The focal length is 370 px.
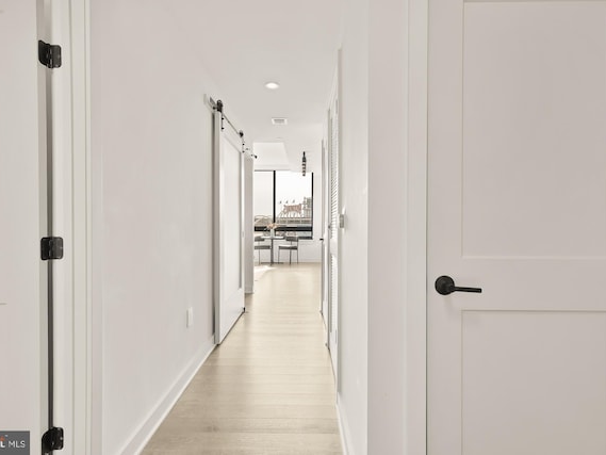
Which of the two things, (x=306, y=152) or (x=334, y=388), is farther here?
(x=306, y=152)

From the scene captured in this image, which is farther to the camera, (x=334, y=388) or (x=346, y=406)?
(x=334, y=388)

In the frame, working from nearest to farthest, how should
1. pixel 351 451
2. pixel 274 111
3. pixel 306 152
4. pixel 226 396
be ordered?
pixel 351 451, pixel 226 396, pixel 274 111, pixel 306 152

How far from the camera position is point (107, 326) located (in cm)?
164

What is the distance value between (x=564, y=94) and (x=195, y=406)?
247 cm

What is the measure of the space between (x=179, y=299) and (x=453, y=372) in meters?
1.84

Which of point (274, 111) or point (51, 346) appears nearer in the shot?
point (51, 346)

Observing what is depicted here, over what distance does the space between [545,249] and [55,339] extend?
185 centimetres

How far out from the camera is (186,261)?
271 centimetres

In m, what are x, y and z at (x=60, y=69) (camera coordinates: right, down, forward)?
(-0.94, -0.61, 1.43)

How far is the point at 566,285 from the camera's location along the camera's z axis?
1.33m

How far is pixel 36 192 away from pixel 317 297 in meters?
4.63

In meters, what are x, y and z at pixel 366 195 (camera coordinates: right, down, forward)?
(0.23, -0.12, 1.36)

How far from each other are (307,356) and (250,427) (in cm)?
119

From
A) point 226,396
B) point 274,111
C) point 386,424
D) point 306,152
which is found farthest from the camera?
point 306,152

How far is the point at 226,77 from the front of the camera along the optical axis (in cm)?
337

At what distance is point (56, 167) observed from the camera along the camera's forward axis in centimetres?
144

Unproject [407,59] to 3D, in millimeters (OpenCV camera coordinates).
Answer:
(363, -586, 1311)

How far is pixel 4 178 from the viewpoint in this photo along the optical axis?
1.38 meters

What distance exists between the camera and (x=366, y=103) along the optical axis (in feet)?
4.42

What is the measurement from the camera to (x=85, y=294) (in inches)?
58.3

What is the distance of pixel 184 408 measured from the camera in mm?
2315

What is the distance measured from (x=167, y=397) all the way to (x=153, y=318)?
54cm
